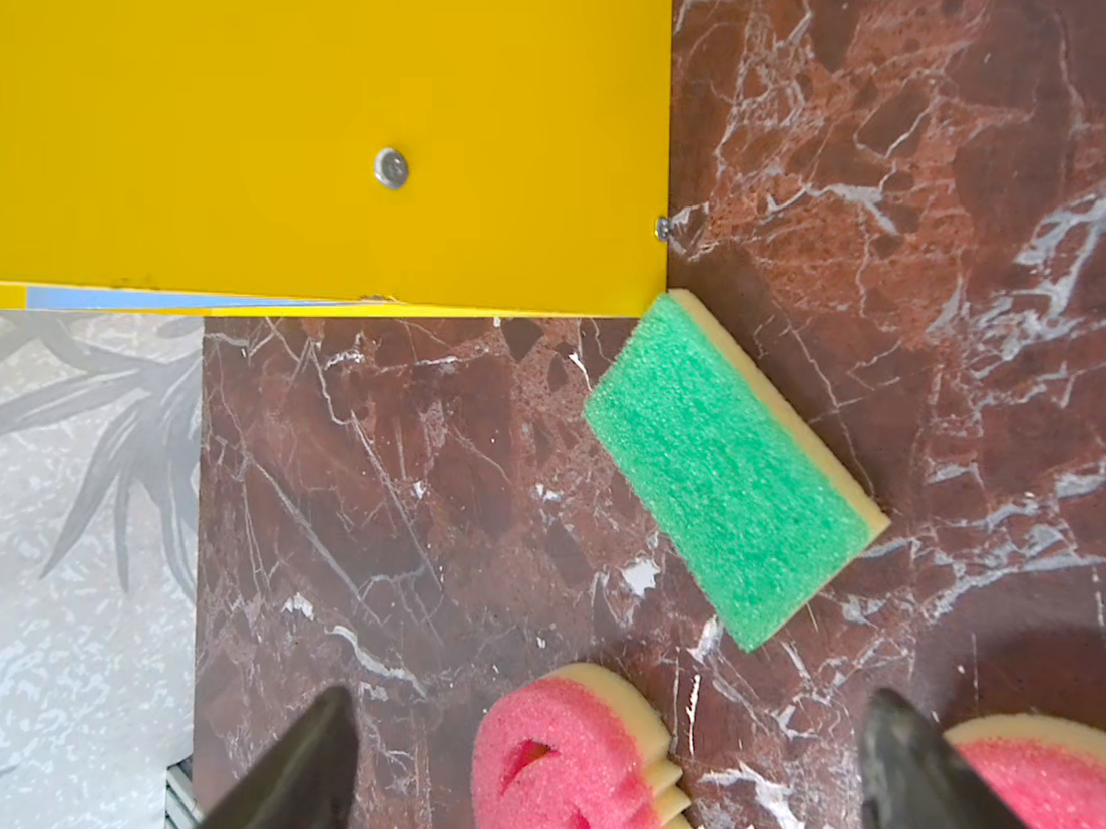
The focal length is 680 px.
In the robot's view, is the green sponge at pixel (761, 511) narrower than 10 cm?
Yes.
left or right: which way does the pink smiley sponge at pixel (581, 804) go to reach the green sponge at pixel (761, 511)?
Right.
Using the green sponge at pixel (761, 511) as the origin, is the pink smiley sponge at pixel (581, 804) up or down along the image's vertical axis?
Down.
